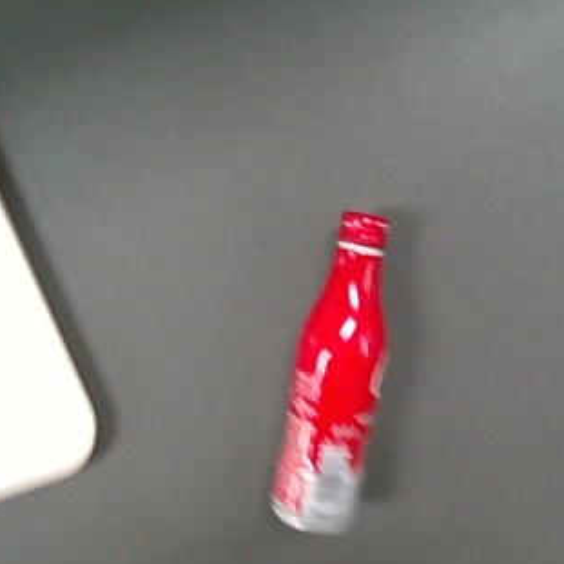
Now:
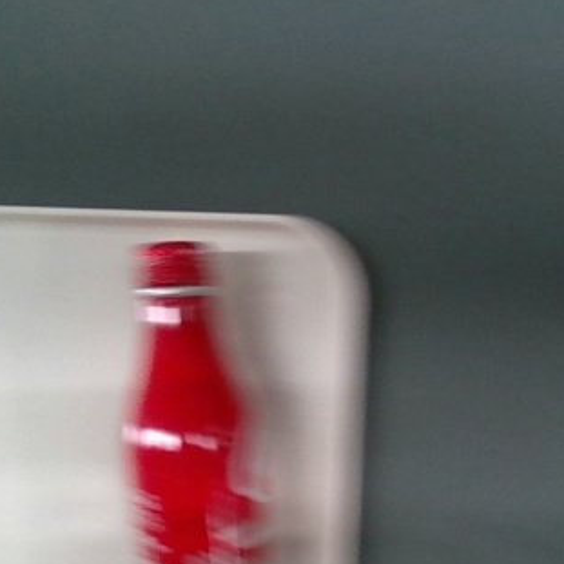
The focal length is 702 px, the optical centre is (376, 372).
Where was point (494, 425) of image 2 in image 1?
[75, 154]
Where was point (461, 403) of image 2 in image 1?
[47, 148]
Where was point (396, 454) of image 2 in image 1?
[25, 202]
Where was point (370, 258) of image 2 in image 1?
out of view
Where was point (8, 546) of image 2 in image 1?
out of view
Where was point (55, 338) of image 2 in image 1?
out of view
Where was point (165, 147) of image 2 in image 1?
out of view
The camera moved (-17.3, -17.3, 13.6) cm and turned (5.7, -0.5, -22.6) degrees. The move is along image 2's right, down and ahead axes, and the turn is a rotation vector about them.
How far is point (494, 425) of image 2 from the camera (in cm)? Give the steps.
Match in image 1: (75, 154)
Lens distortion: small
With the camera's turn undone = (75, 154) rotated by (-5.7, 0.5, 22.6) degrees = (181, 134)
Disparity in x = 181 − 494 = -313 px
Pixels from centre = 181 − 376 = -195 px
Depth = (focal length × move right − pixels from centre × move ahead) ÷ disparity = (702 × (-17.3) − (-195) × 13.6) ÷ (-313) = (-12144.6 − (-2652)) ÷ (-313) = -9492.6 ÷ (-313) = 30.3 cm
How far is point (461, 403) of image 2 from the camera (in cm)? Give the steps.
Match in image 1: (47, 148)
Lens distortion: small
With the camera's turn undone = (47, 148) rotated by (-5.7, 0.5, 22.6) degrees = (159, 119)
Disparity in x = 159 − 461 = -302 px
Pixels from centre = 159 − 376 = -217 px
Depth = (focal length × move right − pixels from centre × move ahead) ÷ disparity = (702 × (-17.3) − (-217) × 13.6) ÷ (-302) = (-12144.6 − (-2951.2)) ÷ (-302) = -9193.4 ÷ (-302) = 30.4 cm
